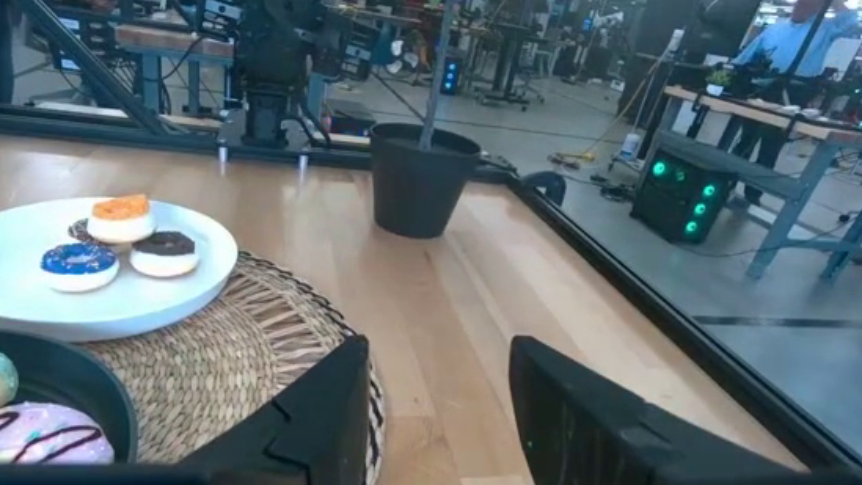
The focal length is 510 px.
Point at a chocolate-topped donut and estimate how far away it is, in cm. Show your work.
Position in the image: (168, 242)
Opposite edges: (134, 243), (193, 243)
Apparent size = 193 − 134 = 59 px
True size ≈ 4.3 cm
Distance = focal length × true size / apparent size = 510 × 4.3 / 59 = 37.2 cm
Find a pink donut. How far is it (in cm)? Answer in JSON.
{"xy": [32, 432], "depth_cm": 21.0}
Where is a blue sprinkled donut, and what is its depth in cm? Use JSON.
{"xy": [71, 258], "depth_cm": 35.6}
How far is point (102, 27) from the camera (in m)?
2.021
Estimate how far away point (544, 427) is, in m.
0.086
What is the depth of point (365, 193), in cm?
65.6
